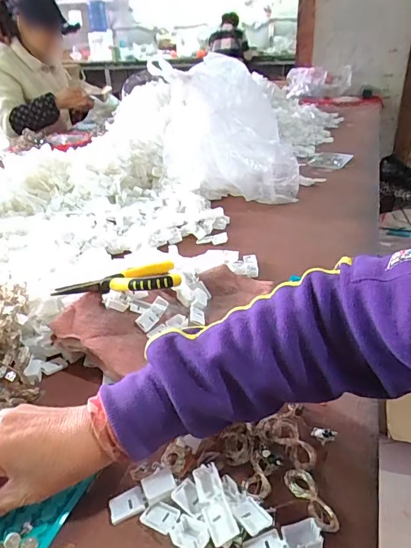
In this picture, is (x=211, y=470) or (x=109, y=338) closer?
(x=211, y=470)

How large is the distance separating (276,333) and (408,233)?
2325 mm

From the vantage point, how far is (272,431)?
1.243ft

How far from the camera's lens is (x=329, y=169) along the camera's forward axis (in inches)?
43.28

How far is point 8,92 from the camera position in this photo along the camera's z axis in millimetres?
1618

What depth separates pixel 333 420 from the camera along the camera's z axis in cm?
39.3

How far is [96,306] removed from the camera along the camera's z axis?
0.510 metres

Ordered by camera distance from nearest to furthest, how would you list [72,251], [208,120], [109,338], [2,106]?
[109,338] < [72,251] < [208,120] < [2,106]

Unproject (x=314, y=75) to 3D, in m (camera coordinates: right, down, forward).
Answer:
(0.604, -1.098, 2.308)

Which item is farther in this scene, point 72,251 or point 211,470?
point 72,251

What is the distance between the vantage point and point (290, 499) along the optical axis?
329 mm

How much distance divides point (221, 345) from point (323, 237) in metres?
0.494

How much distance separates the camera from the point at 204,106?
31.34 inches

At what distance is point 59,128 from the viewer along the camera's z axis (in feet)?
5.672

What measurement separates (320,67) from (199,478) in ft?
8.091

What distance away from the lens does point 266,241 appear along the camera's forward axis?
0.742m

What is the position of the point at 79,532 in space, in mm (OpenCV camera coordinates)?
(-96, 197, 318)

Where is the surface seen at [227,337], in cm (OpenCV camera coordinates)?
(1.7, 4.9, 32.2)

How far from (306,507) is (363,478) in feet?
0.204

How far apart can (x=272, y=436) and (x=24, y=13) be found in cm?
185.0

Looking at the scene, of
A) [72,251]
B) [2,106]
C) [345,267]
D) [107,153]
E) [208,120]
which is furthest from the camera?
[2,106]

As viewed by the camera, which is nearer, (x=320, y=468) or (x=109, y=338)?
(x=320, y=468)

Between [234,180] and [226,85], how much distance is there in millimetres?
184
